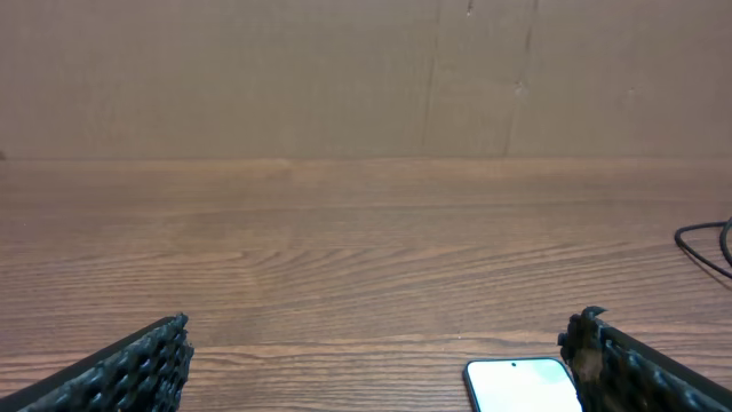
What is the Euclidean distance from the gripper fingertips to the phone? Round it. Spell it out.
Twenty-two centimetres.
